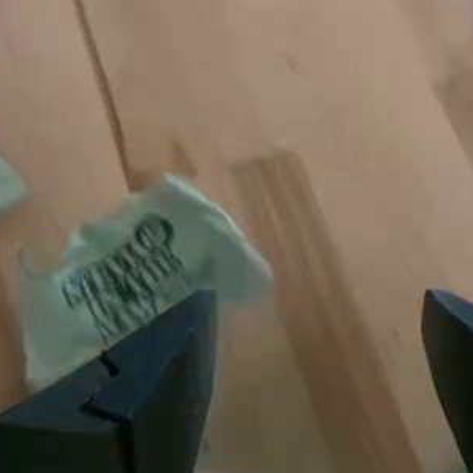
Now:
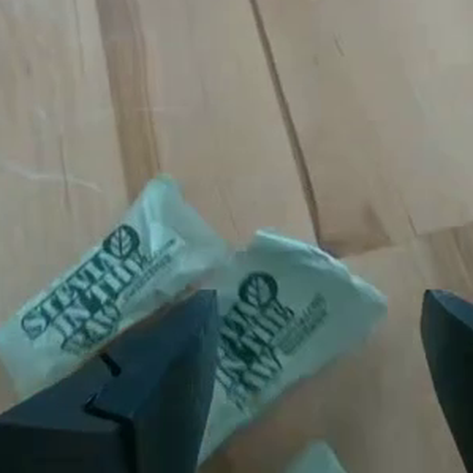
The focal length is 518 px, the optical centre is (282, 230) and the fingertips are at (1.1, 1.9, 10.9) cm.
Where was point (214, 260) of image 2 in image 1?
[13, 197]
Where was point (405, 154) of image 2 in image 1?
[213, 91]
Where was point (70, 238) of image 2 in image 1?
out of view
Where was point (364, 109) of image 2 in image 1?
[174, 49]
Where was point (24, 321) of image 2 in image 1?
out of view
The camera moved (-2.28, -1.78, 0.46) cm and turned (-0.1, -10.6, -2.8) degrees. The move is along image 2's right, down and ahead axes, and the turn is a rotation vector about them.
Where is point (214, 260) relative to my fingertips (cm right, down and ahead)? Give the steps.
In image 1: (13, 197)
Lens distortion: small
Without the rotation = (13, 197) rotated by (0.1, 10.6, 2.8) degrees = (127, 189)
Parallax in x = 127 - 214 = -87 px
Pixels from centre = 127 - 282 = -155 px
Depth = (focal length * move right - pixels from centre * move ahead) / parallax = (518 * (-2.28) - (-155) * 0.46) / (-87) = (-1181.04 - (-71.3)) / (-87) = -1109.74 / (-87) = 12.8 cm
Right of the camera = (x - centre x) * depth / focal length = (214 - 282) * 12.8 / 518 = -1.7 cm
Down from the camera = (y - centre y) * depth / focal length = (260 - 230) * 12.8 / 518 = 0.7 cm
Offset = (right, down, depth) - fingertips = (-1.7, 0.7, 12.8) - (1.1, 1.9, 10.9) = (-2.8, -1.2, 1.9) cm
Between the fingers? no
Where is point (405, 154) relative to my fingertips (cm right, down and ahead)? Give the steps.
In image 1: (213, 91)
Lens distortion: small
Without the rotation = (213, 91) rotated by (0.1, 10.6, 2.8) degrees = (316, 90)
Parallax in x = 316 - 405 = -89 px
Pixels from centre = 316 - 282 = 34 px
Depth = (focal length * move right - pixels from centre * move ahead) / parallax = (518 * (-2.28) - 34 * 0.46) / (-89) = (-1181.04 - 15.64) / (-89) = -1196.68 / (-89) = 13.4 cm
Right of the camera = (x - centre x) * depth / focal length = (405 - 282) * 13.4 / 518 = 3.2 cm
Down from the camera = (y - centre y) * depth / focal length = (154 - 230) * 13.4 / 518 = -2.0 cm
Offset = (right, down, depth) - fingertips = (3.2, -2.0, 13.4) - (1.1, 1.9, 10.9) = (2.1, -3.9, 2.5) cm
Between the fingers? no
